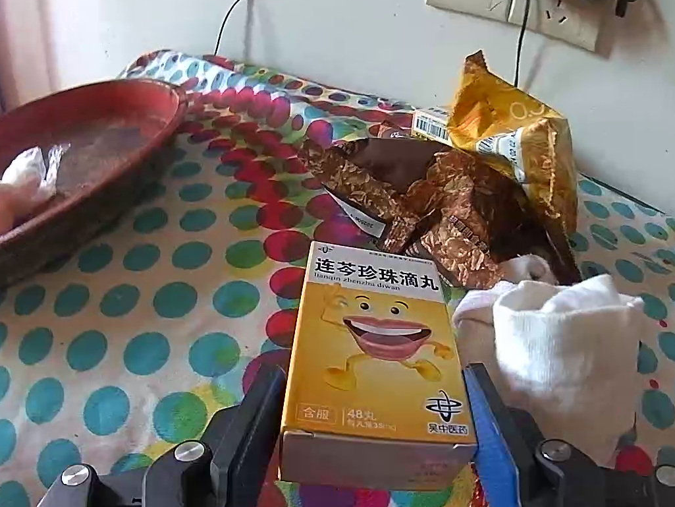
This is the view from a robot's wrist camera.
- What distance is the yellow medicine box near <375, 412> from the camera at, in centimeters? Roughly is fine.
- 10cm
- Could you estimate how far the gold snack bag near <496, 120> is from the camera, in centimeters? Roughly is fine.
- 23cm
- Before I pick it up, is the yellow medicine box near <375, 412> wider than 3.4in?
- no
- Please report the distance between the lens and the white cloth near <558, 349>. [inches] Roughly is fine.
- 4in
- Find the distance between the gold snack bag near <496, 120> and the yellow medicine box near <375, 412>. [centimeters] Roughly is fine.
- 20cm
